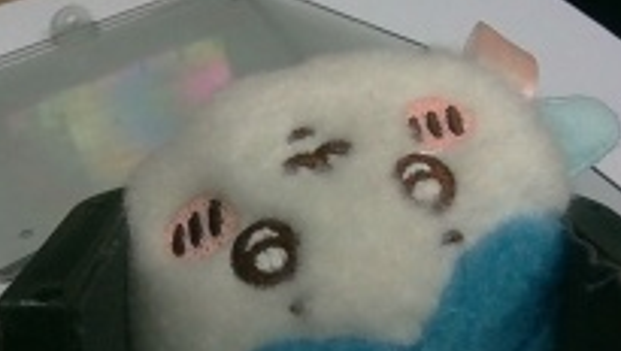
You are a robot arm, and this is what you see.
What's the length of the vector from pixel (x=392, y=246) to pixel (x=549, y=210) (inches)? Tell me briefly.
approx 0.8 inches
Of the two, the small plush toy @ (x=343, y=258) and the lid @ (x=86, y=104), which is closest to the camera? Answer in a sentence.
The small plush toy is nearer the lens.
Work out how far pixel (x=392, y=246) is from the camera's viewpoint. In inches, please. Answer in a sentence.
It's roughly 2.8 inches from the lens.
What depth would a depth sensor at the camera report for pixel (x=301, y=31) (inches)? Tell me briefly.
Looks like 12.8 inches.
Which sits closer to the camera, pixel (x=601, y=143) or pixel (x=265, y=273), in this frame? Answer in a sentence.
It looks like pixel (x=265, y=273) is nearer.
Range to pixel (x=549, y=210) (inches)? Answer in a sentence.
It's roughly 3.1 inches from the lens.
